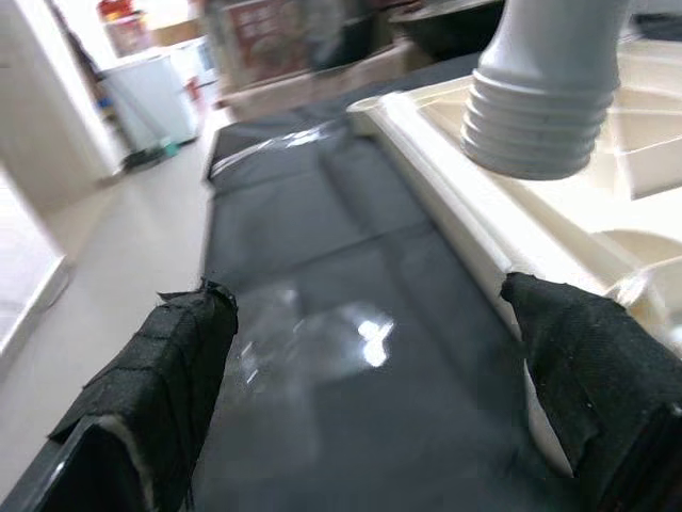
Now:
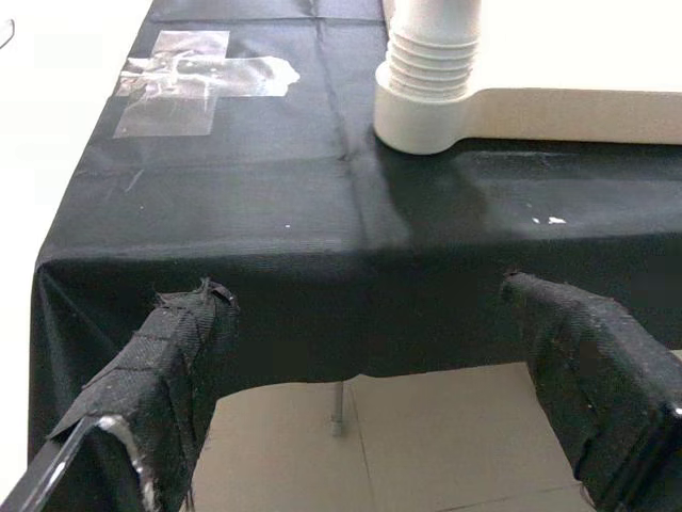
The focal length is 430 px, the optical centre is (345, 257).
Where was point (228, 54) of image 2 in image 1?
[301, 315]
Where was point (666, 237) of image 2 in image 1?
out of view
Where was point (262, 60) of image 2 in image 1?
[341, 312]
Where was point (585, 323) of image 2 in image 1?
on the gripper
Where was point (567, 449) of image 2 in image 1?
on the gripper
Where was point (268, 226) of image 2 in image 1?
out of view
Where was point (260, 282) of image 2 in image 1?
out of view
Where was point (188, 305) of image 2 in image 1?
on the gripper
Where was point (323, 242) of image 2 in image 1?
out of view
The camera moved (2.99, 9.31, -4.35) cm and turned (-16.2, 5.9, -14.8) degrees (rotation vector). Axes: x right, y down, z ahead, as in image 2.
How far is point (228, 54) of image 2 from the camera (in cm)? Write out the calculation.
Match in image 1: (301, 315)
Lens distortion: small
Corrected for the turn = (301, 315) rotated by (16.2, -5.9, 14.8) degrees = (258, 174)
Disparity in y = 174 - 54 = 120 px
Pixels from centre = 174 - 257 = -83 px
Depth = (focal length * move down - pixels from centre * move ahead) / disparity = (430 * 9.31 - (-83) * (-4.35)) / 120 = (4003.3 - 361.05) / 120 = 3642.25 / 120 = 30.4 cm
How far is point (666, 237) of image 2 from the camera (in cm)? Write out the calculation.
Match in image 1: out of view, so can't triangulate
Depth by eye ~ 20.8 cm
